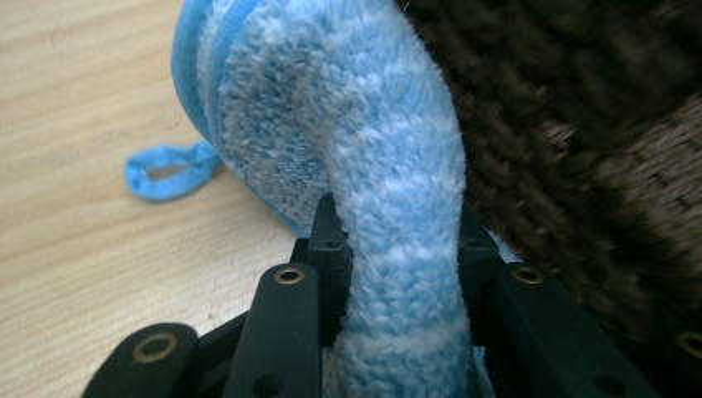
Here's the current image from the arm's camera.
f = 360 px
what's the real distance the surface at column 158, row 156 to the surface at column 141, row 108
=> Just about 30 mm.
Tell me how far into the scene the surface at column 120, row 98 sits, measured from the camera.
=> Looks like 162 mm.
how far away is the surface at column 158, row 156 from the camera in this shot
=> Roughly 147 mm.
Looking at this photo, what's the depth of the surface at column 419, row 150?
=> Looks like 73 mm.
